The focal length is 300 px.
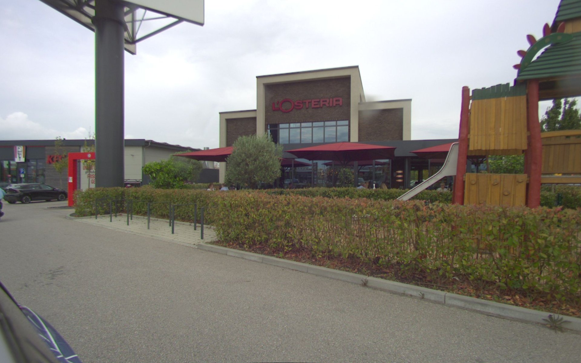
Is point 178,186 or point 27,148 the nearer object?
point 178,186

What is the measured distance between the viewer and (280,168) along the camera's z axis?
9692 millimetres

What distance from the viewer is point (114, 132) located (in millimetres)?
14126

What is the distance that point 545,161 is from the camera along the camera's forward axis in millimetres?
6543

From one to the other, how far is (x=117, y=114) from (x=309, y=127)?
527 inches

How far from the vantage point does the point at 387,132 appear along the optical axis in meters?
21.5

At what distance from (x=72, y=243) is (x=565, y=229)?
9155mm

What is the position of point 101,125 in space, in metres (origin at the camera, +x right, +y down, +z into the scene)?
(-8.55, -2.46, 13.97)

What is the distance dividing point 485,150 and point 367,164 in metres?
10.8

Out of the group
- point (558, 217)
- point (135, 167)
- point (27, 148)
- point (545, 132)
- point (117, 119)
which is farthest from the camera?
point (27, 148)

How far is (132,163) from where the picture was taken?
105 feet

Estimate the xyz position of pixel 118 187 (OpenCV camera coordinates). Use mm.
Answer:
(-7559, 320, 13641)

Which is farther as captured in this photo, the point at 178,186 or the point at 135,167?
the point at 135,167

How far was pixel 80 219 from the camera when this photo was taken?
469 inches

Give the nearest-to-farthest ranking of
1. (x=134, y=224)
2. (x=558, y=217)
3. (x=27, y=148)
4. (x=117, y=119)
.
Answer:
1. (x=558, y=217)
2. (x=134, y=224)
3. (x=117, y=119)
4. (x=27, y=148)

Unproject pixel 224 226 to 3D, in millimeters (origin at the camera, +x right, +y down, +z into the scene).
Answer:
(-1829, 1337, 8971)

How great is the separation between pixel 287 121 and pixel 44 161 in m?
31.3

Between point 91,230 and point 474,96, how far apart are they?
429 inches

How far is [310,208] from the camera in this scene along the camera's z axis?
17.1 feet

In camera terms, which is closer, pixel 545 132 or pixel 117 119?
pixel 545 132

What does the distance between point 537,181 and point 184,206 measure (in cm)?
947

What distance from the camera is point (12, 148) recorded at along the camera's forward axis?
124ft

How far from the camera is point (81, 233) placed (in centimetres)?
887
